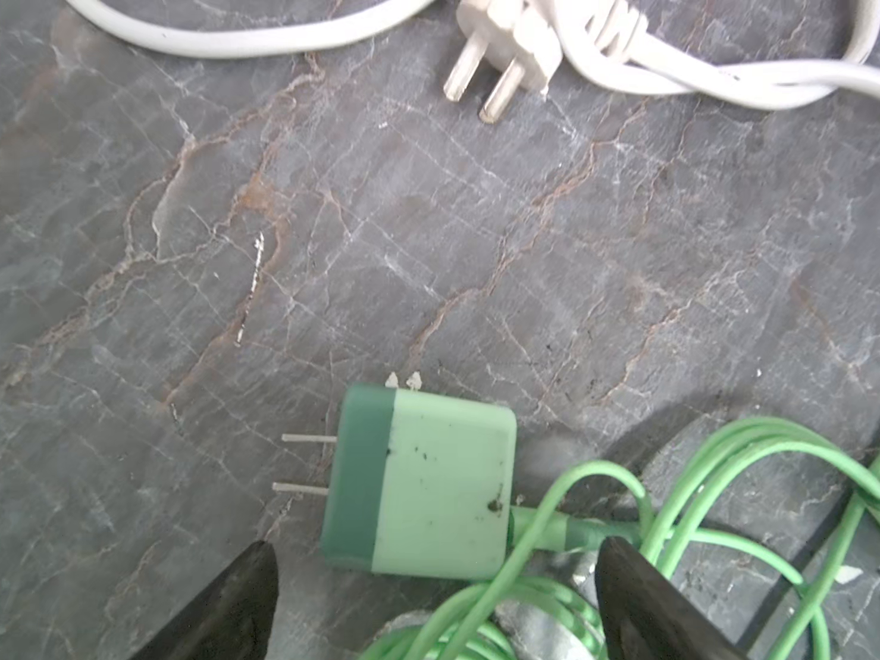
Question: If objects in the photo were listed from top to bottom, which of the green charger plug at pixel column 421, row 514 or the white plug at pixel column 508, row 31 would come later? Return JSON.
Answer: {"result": "the green charger plug"}

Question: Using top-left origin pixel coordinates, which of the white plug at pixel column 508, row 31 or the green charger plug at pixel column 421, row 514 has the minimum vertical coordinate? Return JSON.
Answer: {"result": "the white plug"}

